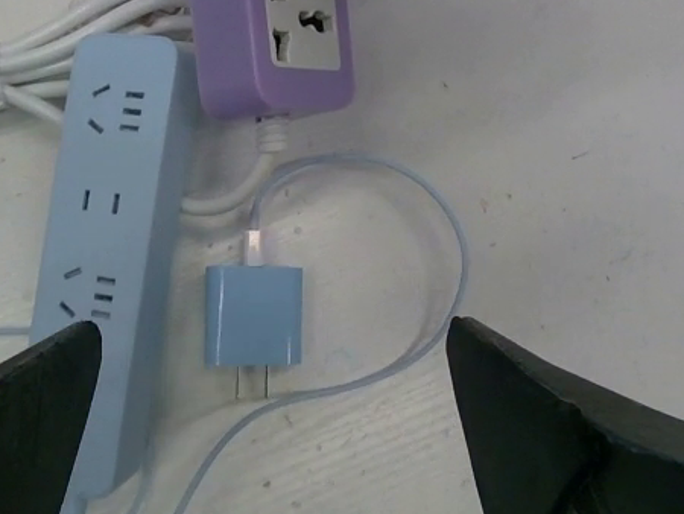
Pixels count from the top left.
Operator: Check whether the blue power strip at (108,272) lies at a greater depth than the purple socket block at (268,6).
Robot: Yes
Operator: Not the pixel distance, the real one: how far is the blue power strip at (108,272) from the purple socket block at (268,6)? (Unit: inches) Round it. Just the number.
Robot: 5
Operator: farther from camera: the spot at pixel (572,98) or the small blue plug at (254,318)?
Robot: spot at pixel (572,98)
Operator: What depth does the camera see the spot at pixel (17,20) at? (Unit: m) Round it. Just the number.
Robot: 0.26
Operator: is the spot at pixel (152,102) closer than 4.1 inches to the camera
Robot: No
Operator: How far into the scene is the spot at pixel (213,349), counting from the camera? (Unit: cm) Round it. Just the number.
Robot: 25
